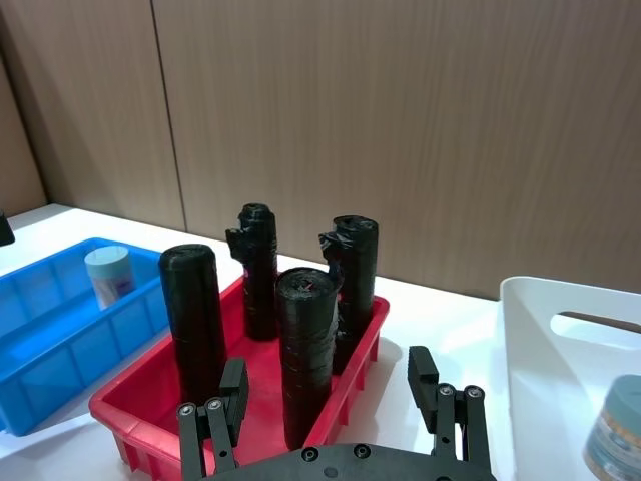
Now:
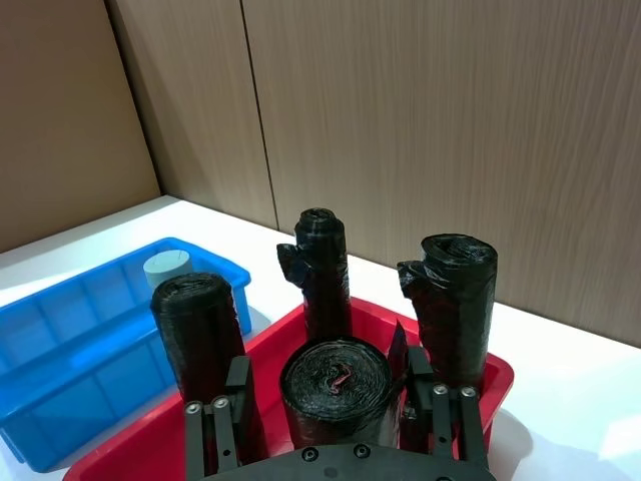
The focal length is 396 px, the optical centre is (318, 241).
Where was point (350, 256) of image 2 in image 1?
hidden
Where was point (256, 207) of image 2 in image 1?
[164, 212]
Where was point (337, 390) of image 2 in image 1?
[309, 289]
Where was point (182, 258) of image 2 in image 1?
[121, 251]
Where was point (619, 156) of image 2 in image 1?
[440, 170]
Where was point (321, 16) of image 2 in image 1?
[233, 55]
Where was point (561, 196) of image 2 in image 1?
[409, 196]
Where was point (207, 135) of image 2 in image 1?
[111, 145]
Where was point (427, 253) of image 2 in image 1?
[337, 226]
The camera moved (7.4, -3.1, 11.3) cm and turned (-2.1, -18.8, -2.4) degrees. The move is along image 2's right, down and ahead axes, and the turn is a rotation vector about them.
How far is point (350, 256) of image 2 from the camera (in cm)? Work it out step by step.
In image 1: hidden, so can't triangulate
Depth by eye ~ 58.7 cm
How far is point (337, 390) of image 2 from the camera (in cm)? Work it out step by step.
In image 1: (309, 289)
Lens distortion: small
Corrected for the turn = (309, 289) rotated by (2.1, 18.8, 2.4) degrees = (441, 279)
Shift in y = 279 - 390 = -111 px
Pixels from centre = 279 - 241 = 38 px
Depth = (focal length * move down - pixels from centre * move ahead) / shift = (396 * (-3.1) - 38 * 11.3) / (-111) = (-1227.6 - 429.4) / (-111) = -1657 / (-111) = 14.9 cm
